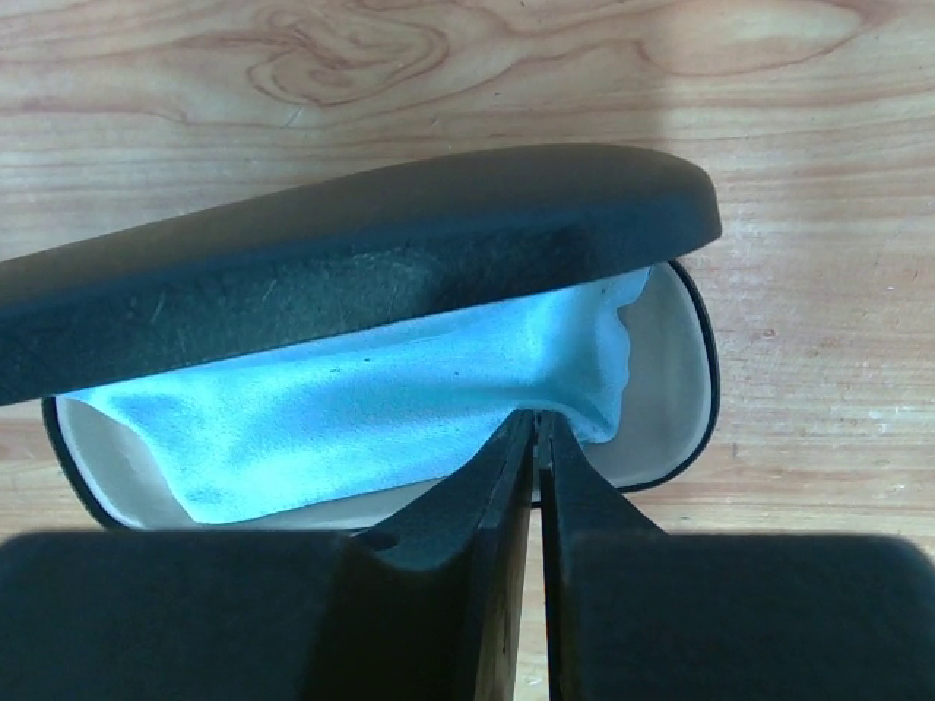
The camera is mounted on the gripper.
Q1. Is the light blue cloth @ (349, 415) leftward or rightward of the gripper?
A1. Left.

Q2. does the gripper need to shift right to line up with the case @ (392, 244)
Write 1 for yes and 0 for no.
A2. 0

